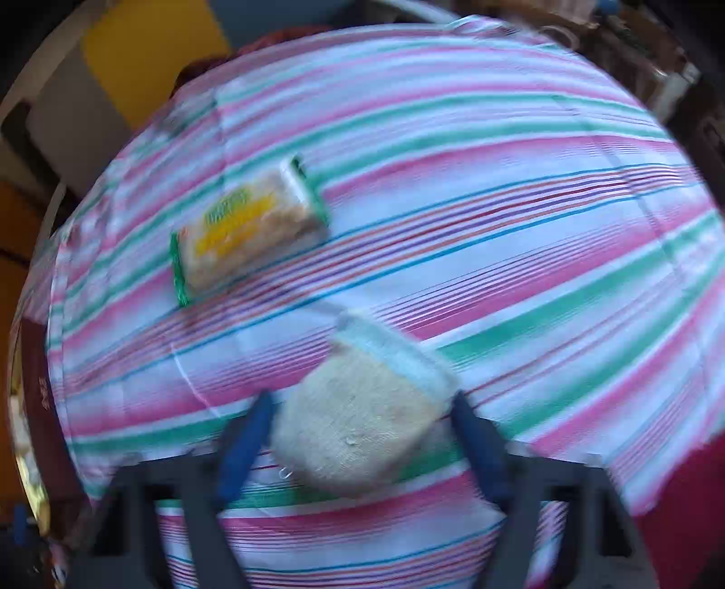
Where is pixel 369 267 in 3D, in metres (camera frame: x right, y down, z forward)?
(0.004, -0.027, 0.147)

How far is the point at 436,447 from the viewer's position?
0.389ft

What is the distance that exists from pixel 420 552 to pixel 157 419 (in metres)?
0.184

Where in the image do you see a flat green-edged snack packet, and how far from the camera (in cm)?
[247, 230], 14.5 cm

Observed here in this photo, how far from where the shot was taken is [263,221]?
0.145 meters

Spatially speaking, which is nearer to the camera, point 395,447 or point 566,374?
point 395,447

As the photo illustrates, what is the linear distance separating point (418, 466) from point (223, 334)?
0.129 m

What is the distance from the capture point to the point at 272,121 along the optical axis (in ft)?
0.626

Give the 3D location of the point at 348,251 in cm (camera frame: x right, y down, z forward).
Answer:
(-0.7, -3.6, 15.1)

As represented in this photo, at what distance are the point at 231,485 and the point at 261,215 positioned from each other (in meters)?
0.136

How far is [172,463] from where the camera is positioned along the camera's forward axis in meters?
0.061

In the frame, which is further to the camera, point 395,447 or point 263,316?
point 263,316

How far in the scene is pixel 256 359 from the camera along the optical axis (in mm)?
144

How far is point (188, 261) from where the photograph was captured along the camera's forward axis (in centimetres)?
15.0

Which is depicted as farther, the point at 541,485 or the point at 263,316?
the point at 263,316

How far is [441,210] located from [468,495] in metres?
0.155

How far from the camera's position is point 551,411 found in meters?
0.112

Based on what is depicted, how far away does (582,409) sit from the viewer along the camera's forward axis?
0.108m

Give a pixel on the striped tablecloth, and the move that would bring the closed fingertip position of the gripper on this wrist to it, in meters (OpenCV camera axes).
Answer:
[521,235], offset (0.092, -0.084, 0.008)
